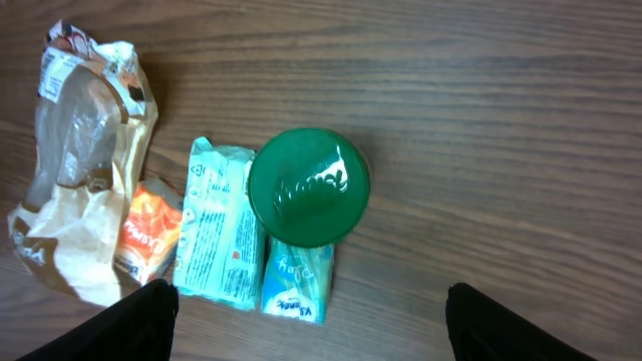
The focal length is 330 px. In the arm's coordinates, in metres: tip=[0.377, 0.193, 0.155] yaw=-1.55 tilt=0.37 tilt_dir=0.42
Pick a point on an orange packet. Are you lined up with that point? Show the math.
Orange packet: at (150, 231)
Where the gripper would land: (341, 232)
Offset right in the image ≈ -0.154 m
Offset up in the image ≈ -0.020 m
Image right, in the arm's axes = (cos(yaw), sin(yaw)) = (cos(-1.55), sin(-1.55)) = (0.021, -1.000)
Image up, in the arm's axes = (-sin(yaw), cos(yaw)) = (1.000, 0.021)
Move = offset right × image right + offset up × image up = -0.154 × (0.021, -1.000) + (-0.020) × (1.000, 0.021) = (-0.023, 0.154) m
Target = tip + move = (0.377, 0.193) + (-0.023, 0.154) = (0.354, 0.347) m
Distance to move = √((-0.023)² + 0.154²) = 0.156 m
Lined up (within 0.02 m)? 0.156 ≥ 0.02, so no
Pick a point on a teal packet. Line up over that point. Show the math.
Teal packet: at (222, 240)
Where the gripper would land: (341, 232)
Offset right in the image ≈ -0.097 m
Offset up in the image ≈ -0.025 m
Image right, in the arm's axes = (cos(yaw), sin(yaw)) = (cos(-1.55), sin(-1.55)) = (0.021, -1.000)
Image up, in the arm's axes = (-sin(yaw), cos(yaw)) = (1.000, 0.021)
Move = offset right × image right + offset up × image up = -0.097 × (0.021, -1.000) + (-0.025) × (1.000, 0.021) = (-0.027, 0.096) m
Target = tip + move = (0.377, 0.193) + (-0.027, 0.096) = (0.350, 0.289) m
Distance to move = √((-0.027)² + 0.096²) = 0.100 m
Lined up already (within 0.02 m)? 0.100 ≥ 0.02, so no
